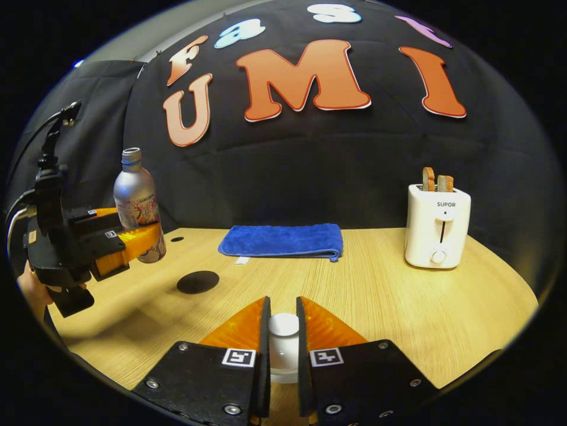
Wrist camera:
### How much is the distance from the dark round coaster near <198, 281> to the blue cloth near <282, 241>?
23.9 centimeters

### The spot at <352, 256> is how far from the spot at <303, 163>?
34.4 centimeters

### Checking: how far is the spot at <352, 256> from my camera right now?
38.3 centimeters

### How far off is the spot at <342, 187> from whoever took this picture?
55.0 centimeters

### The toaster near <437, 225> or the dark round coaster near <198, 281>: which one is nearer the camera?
The toaster

